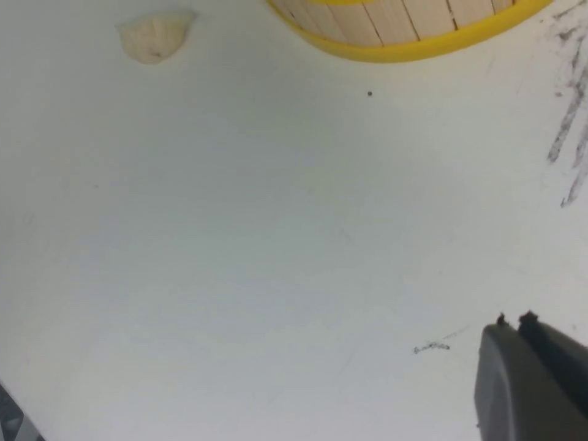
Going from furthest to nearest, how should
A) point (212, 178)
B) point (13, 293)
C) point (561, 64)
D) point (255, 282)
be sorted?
1. point (13, 293)
2. point (212, 178)
3. point (255, 282)
4. point (561, 64)

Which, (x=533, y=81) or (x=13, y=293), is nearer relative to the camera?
(x=533, y=81)

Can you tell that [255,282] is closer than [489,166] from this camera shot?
No

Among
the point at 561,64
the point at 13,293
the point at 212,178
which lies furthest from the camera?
the point at 13,293

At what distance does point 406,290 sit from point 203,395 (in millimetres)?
129

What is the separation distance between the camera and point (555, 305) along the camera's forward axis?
24.0 cm

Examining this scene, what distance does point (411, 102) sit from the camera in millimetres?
299

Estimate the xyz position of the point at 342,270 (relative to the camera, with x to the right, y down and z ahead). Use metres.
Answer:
(0.026, 0.026, 0.291)

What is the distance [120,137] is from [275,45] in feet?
0.426

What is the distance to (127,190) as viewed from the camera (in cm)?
37.9

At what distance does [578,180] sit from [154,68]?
285mm

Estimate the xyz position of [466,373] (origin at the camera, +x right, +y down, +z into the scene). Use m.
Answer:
(0.078, 0.069, 0.249)

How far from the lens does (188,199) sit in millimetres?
352

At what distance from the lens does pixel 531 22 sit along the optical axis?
280mm

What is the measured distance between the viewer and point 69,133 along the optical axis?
423mm

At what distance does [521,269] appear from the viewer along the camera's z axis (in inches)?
9.88

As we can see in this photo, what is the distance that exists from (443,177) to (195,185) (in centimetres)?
15.6

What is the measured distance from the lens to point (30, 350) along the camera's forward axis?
1.251 feet

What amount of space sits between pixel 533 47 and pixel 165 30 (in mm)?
249

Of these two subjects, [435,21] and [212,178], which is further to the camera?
[212,178]

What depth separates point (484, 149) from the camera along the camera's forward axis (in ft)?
0.898

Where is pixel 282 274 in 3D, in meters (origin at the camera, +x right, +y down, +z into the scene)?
(-0.006, 0.030, 0.306)

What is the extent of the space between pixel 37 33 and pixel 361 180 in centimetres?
33.7
